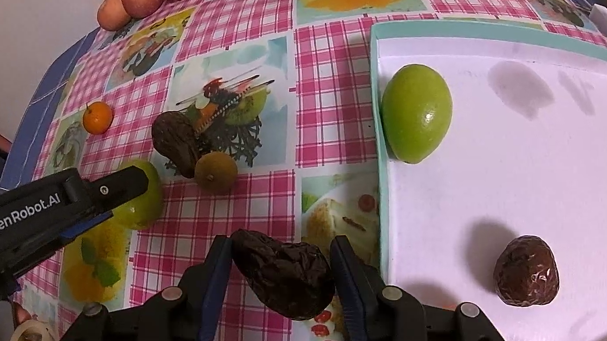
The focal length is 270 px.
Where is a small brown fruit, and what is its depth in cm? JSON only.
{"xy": [216, 169], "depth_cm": 15.4}
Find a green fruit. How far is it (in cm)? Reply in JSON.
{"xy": [416, 105], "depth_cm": 11.4}
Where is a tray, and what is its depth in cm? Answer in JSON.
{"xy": [445, 215], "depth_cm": 12.0}
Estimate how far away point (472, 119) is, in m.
0.132
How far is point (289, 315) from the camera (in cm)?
10.2
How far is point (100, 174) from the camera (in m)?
0.223
